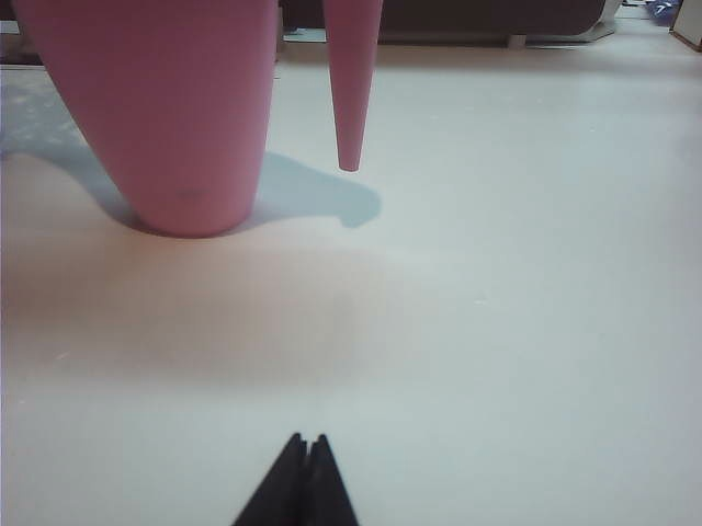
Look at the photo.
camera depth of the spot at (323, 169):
42.8 centimeters
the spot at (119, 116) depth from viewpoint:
27.0 centimeters
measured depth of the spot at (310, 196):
39.3 centimeters
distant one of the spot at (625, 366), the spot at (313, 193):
The spot at (313, 193)
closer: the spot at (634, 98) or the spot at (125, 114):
The spot at (125, 114)
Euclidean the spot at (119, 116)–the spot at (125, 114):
0.5 centimeters
